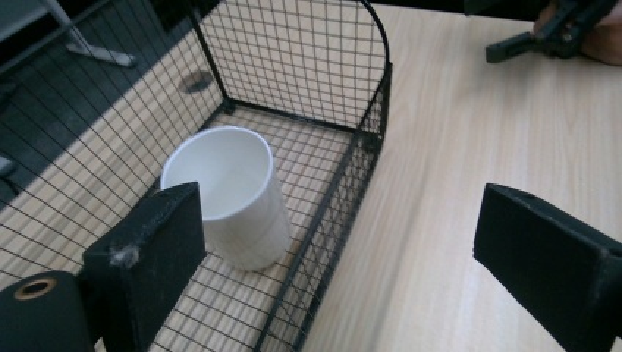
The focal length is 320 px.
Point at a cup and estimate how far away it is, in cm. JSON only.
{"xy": [228, 194], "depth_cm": 27.4}
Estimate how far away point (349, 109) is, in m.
0.38
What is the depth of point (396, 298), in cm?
25.1
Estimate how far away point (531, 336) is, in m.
0.23
